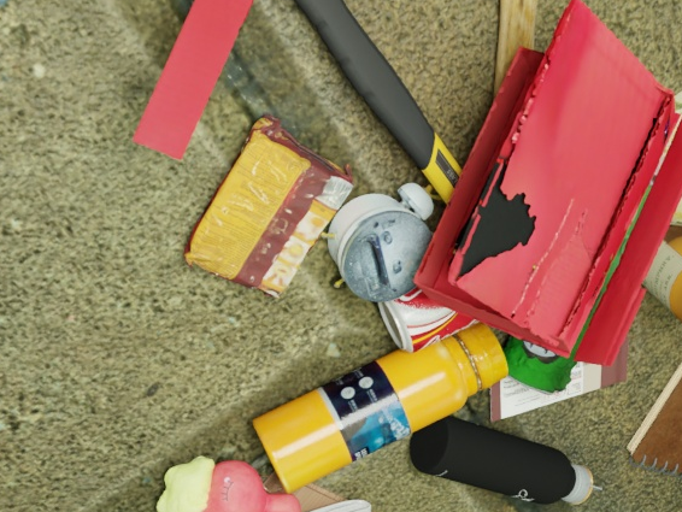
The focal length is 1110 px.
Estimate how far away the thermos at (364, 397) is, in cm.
102.2
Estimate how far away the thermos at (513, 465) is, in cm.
113.8
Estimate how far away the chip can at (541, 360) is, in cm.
102.2
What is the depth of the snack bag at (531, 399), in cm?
112.7
